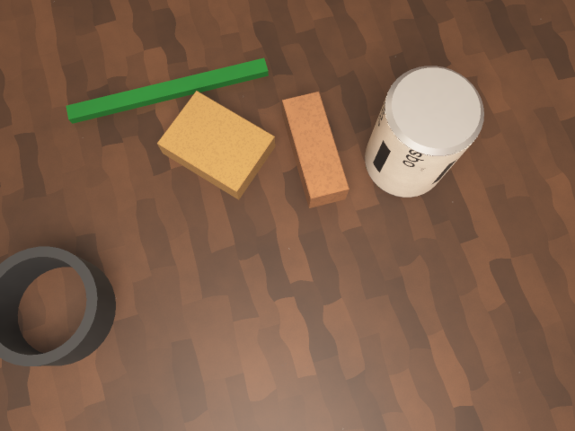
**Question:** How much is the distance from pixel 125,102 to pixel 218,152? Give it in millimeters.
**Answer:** Roughly 109 millimeters.

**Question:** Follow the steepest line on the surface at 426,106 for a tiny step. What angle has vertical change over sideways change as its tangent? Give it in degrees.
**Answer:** Roughly 0°.

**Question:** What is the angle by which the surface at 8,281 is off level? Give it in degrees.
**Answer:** Roughly 90°.

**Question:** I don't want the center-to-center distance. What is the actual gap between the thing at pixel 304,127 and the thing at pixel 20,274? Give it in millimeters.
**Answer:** Roughly 187 millimeters.

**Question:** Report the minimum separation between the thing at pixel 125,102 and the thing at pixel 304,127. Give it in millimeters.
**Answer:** Roughly 44 millimeters.

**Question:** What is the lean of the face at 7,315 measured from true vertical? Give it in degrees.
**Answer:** Roughly 0°.

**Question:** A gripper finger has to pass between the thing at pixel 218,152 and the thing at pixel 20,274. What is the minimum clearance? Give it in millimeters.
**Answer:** Roughly 118 millimeters.

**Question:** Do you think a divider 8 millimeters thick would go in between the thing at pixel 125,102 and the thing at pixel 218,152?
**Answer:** Yes.

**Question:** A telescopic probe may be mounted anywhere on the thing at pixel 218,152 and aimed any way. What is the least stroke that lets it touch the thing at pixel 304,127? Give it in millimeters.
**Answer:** Roughly 15 millimeters.

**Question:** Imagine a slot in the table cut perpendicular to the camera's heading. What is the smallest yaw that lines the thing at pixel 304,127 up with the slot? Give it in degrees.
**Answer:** Roughly 75°.

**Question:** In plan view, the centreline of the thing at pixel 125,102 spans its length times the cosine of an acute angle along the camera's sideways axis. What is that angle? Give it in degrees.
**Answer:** Roughly 16°.

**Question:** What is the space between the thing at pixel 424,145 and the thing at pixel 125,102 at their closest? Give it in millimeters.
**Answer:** Roughly 119 millimeters.

